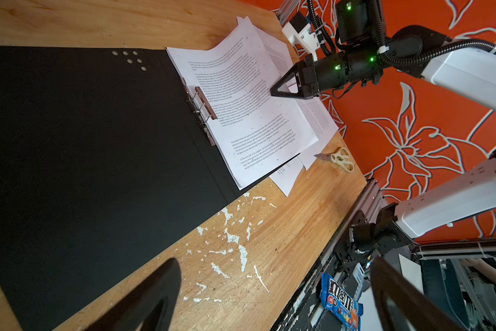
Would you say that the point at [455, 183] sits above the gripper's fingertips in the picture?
yes

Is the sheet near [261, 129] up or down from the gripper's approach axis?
down

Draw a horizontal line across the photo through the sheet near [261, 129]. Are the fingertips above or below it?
below

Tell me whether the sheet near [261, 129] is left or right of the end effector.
left

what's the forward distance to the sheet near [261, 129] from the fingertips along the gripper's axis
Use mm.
386 millimeters

